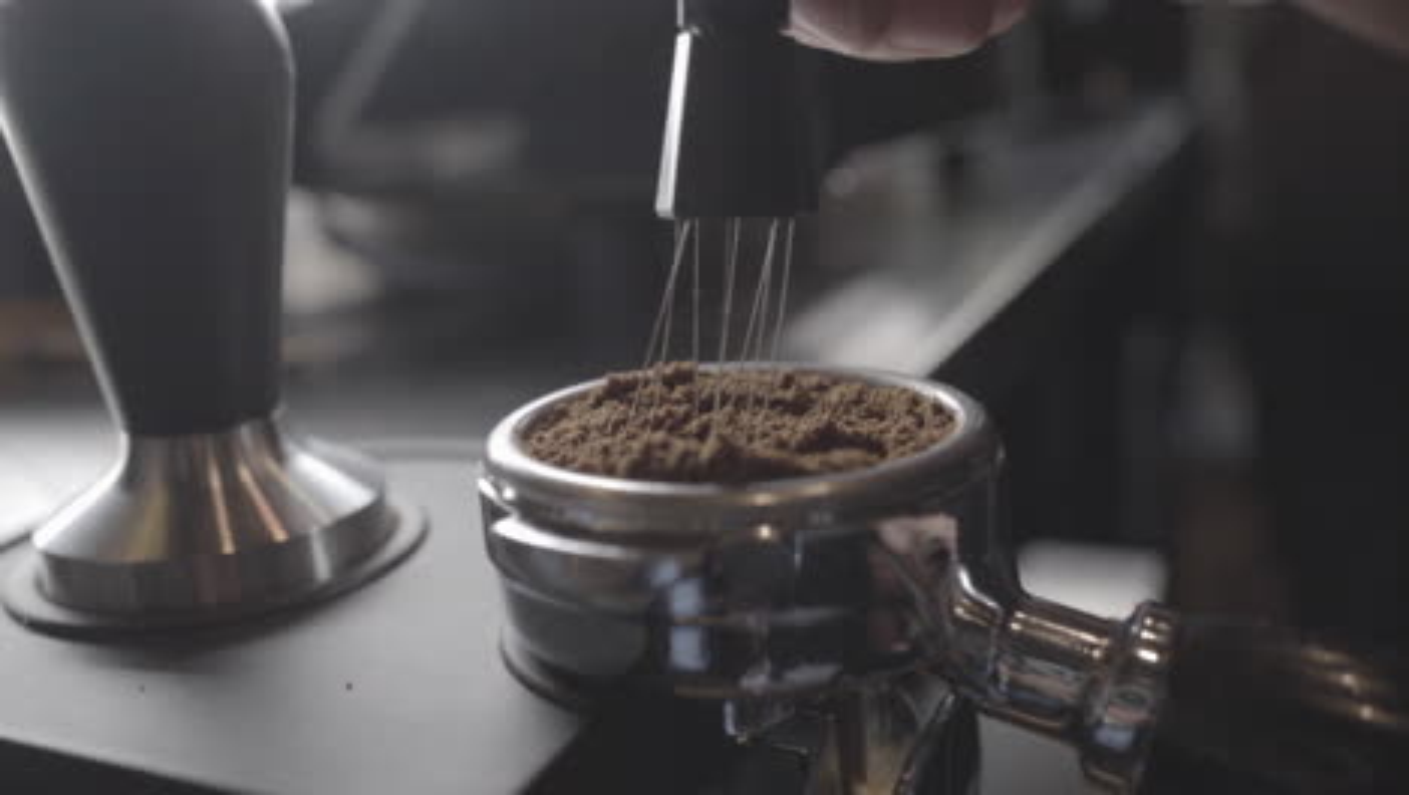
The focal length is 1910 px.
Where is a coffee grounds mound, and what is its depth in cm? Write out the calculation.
Location: (733, 426)
Edge pixels: (525, 432), (952, 420)
Apparent size = √((952 - 525)² + (432 - 420)²) = 427 px
Physical size ≈ 5.8 cm
Depth = focal length × physical size / apparent size = 1910 × 5.8 / 427 = 25.9 cm
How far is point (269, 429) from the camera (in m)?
0.310
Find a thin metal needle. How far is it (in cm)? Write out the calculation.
Location: (727, 311)
Edge pixels: (715, 426), (736, 218)
Apparent size = √((736 - 715)² + (426 - 218)²) = 209 px
Physical size ≈ 2.8 cm
Depth = focal length × physical size / apparent size = 1910 × 2.8 / 209 = 25.6 cm
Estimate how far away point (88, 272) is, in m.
0.285
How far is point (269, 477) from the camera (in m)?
0.305
